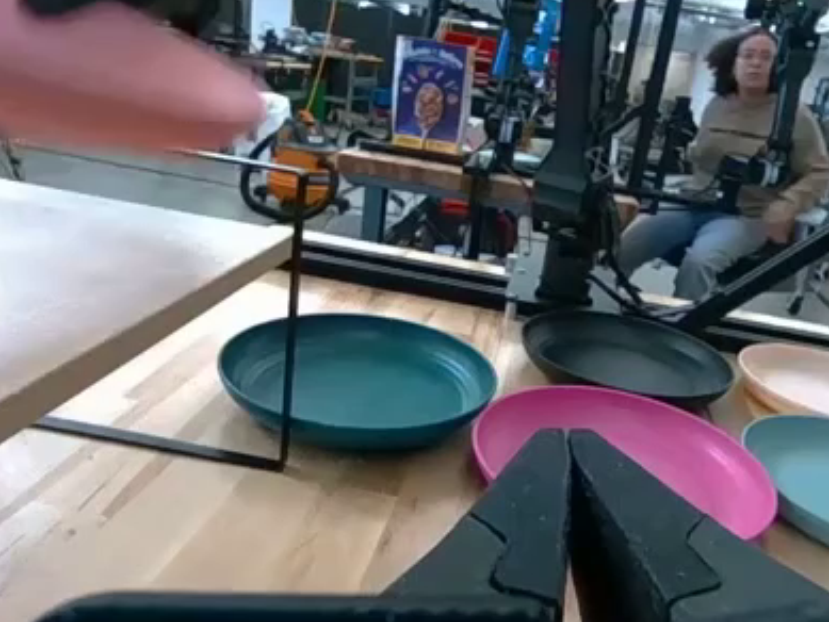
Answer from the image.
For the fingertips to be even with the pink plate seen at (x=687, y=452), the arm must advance 35.6 centimeters.
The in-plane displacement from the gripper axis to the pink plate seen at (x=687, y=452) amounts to 12.0 centimeters to the right and 19.7 centimeters down.
